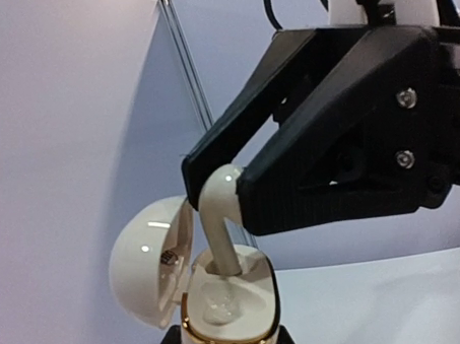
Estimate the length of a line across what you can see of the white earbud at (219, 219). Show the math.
Real size ≈ 2.9 cm
Edges: (219, 168), (221, 275)
Size in pixels = √((221 - 219)² + (275 - 168)²) = 107 px
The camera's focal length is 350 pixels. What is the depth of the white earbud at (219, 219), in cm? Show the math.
Distance from the camera = focal length × real size / size in pixels = 350 × 2.9 / 107 = 9.5 cm
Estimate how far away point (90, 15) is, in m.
0.81
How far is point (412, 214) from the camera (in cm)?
77.3
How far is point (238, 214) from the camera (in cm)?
8.3
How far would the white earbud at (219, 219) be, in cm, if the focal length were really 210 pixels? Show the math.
Distance from the camera = focal length × real size / size in pixels = 210 × 2.9 / 107 = 5.7 cm
